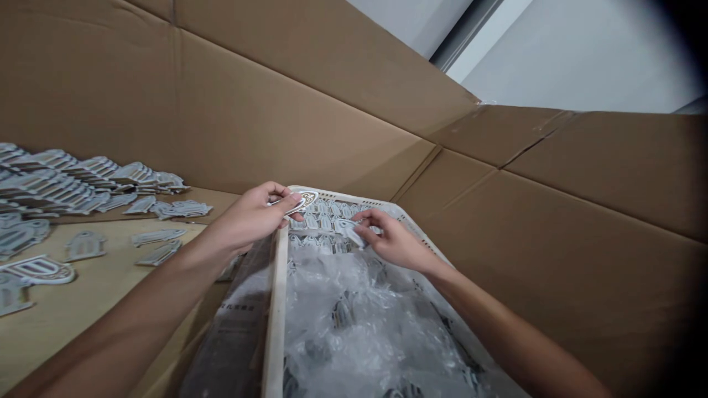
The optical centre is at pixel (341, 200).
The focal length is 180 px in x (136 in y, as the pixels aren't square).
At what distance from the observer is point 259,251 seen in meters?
0.412

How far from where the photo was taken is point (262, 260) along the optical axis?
0.402 meters

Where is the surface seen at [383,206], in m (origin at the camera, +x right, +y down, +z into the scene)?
(0.154, 0.031, 0.637)

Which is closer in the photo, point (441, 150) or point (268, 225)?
point (268, 225)

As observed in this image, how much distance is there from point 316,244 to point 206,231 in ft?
0.853

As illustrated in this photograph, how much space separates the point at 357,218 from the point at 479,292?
204 mm

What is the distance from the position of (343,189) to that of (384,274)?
1.415ft

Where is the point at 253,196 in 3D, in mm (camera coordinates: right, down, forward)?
(-103, -6, 206)

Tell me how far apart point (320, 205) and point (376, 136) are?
0.338m

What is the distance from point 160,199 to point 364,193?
2.050 ft

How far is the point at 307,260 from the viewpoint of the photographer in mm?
334

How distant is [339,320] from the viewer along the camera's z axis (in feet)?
0.896

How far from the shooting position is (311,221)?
0.441 m

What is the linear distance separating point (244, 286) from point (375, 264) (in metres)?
0.262

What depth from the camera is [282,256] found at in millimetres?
286

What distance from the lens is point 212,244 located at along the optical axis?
156mm

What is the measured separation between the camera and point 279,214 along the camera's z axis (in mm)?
202

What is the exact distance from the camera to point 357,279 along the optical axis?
1.050 feet

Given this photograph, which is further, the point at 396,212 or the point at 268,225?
the point at 396,212

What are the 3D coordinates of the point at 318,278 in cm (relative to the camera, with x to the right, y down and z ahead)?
(-3.4, 15.7, 26.7)
